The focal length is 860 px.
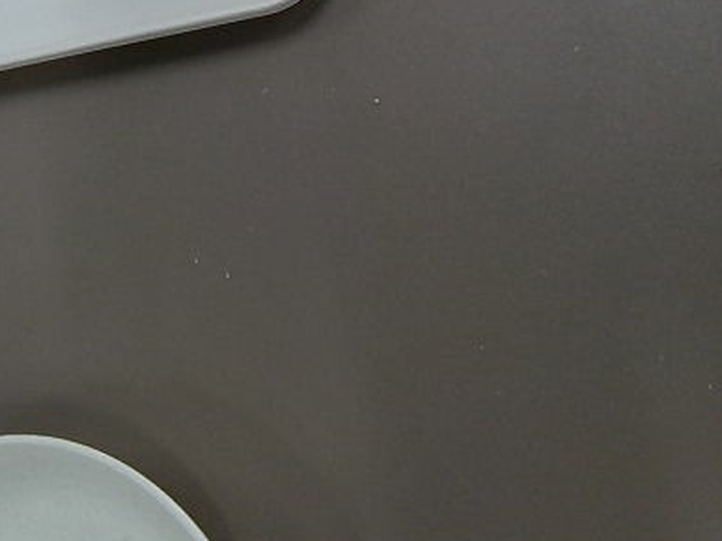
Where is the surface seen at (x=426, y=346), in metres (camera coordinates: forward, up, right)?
(0.315, -0.027, 0.023)

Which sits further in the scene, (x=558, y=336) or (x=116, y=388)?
(x=116, y=388)

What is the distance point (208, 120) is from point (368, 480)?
0.152 metres

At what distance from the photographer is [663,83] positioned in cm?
30.4

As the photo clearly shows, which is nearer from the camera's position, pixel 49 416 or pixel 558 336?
pixel 558 336

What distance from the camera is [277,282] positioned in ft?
1.082

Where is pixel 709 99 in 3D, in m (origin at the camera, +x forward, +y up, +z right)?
(0.301, 0.059, 0.119)

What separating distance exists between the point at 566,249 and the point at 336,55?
0.374 feet

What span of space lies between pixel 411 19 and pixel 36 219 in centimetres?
17.7

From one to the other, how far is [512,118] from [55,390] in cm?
21.0

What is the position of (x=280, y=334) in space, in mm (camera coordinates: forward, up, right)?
(327, -24, -30)

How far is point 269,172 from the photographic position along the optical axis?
33.5 centimetres

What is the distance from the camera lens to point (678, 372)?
0.296 metres

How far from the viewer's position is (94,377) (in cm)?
34.4

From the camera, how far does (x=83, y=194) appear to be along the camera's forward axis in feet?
1.158

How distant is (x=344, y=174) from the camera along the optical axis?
0.328 metres

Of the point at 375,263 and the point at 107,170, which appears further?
the point at 107,170

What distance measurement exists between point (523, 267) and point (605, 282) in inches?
1.08

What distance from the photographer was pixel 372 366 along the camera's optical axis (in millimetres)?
319

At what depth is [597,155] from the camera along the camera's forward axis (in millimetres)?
307

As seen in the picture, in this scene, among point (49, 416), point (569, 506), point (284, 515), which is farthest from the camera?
point (49, 416)

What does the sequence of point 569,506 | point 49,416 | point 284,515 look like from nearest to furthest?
point 569,506, point 284,515, point 49,416

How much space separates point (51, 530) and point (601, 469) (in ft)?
0.671
